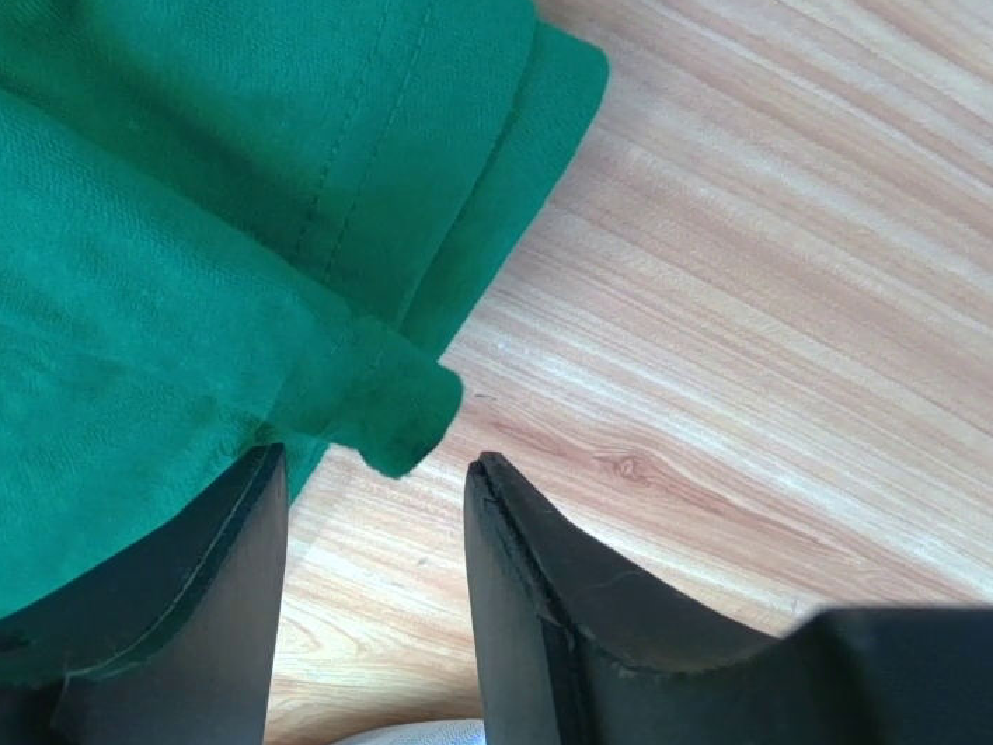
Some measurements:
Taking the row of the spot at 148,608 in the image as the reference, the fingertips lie above it.
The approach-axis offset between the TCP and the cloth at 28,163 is 2.4 cm.
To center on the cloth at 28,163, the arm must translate left.
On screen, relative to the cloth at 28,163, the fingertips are lower.
